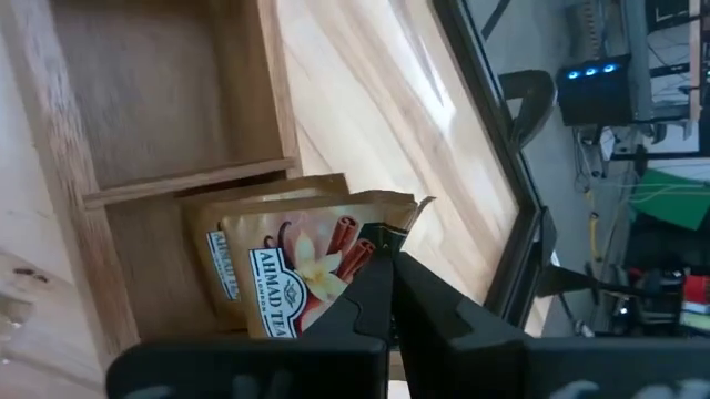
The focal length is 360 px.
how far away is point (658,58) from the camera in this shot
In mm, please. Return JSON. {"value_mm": 2725}
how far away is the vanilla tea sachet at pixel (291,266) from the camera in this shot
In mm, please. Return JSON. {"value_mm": 119}
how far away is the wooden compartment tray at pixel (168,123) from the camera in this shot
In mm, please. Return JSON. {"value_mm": 151}
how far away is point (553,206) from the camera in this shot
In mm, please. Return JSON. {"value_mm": 2982}
